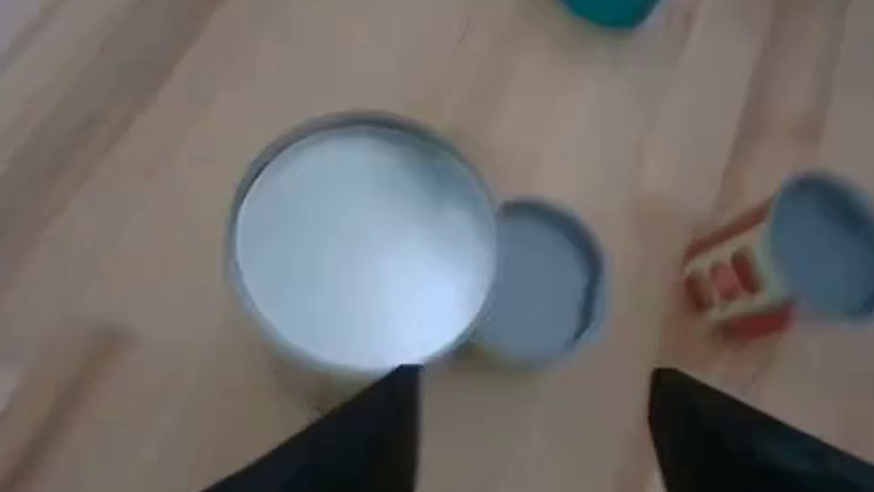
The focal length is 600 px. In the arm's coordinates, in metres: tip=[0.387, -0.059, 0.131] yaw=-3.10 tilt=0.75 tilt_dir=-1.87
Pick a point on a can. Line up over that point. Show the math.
Can: pixel (795, 260)
Spot straight below the gripper: (414, 461)
Gap right in the picture ≈ 0.136 m
Gap up in the picture ≈ 0.073 m
Picture right, in the arm's axes = (cos(yaw), sin(yaw)) = (cos(-3.10), sin(-3.10)) = (-0.999, -0.042)
Picture up, in the arm's axes = (-sin(yaw), cos(yaw)) = (0.042, -0.999)
Move = gap right × picture right + gap up × picture up = 0.136 × (-0.999, -0.042) + 0.073 × (0.042, -0.999) = (-0.133, -0.079) m
New position = tip + move = (0.387, -0.059) + (-0.133, -0.079) = (0.254, -0.138) m
Distance to move = √((-0.133)² + (-0.079)²) = 0.155 m
Lined up to begin with (within 0.02 m)? 0.155 ≥ 0.02, so no
